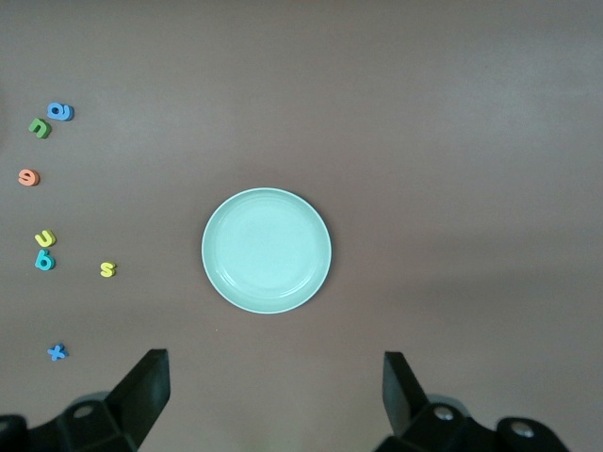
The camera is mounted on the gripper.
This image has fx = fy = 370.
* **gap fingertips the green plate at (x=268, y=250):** 41.7cm
